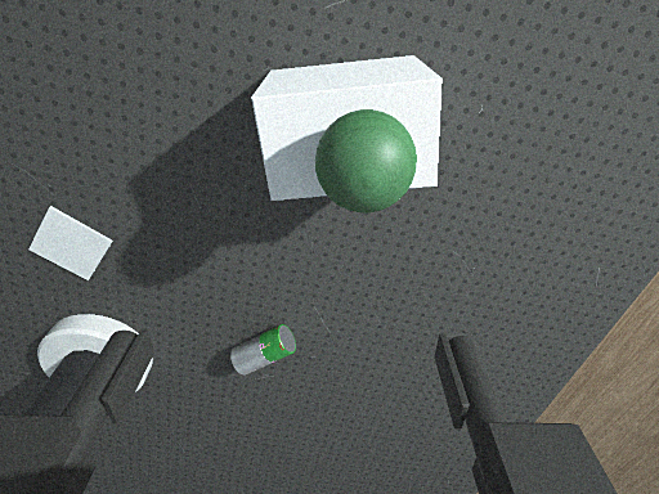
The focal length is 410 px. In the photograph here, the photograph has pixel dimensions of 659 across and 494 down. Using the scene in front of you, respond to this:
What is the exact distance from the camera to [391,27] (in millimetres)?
228

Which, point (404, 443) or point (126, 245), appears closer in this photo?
point (126, 245)

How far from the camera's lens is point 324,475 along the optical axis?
478mm

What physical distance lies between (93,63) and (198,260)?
0.145 m

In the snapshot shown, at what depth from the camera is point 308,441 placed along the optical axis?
0.442 m

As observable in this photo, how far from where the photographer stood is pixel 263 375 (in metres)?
0.384

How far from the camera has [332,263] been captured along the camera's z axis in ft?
1.031

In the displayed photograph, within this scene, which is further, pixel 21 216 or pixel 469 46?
pixel 21 216

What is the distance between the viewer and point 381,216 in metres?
0.292

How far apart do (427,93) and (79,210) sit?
25.3 cm

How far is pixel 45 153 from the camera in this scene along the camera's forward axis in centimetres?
26.8

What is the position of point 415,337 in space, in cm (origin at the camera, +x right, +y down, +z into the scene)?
(7.5, 8.0, 35.7)

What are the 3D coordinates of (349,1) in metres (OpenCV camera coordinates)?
(0.011, -0.134, 0.221)

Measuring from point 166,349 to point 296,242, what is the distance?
0.548 feet

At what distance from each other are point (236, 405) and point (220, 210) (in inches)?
8.73

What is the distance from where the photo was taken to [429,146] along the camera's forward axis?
19.0 cm

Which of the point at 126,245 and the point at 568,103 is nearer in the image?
the point at 568,103
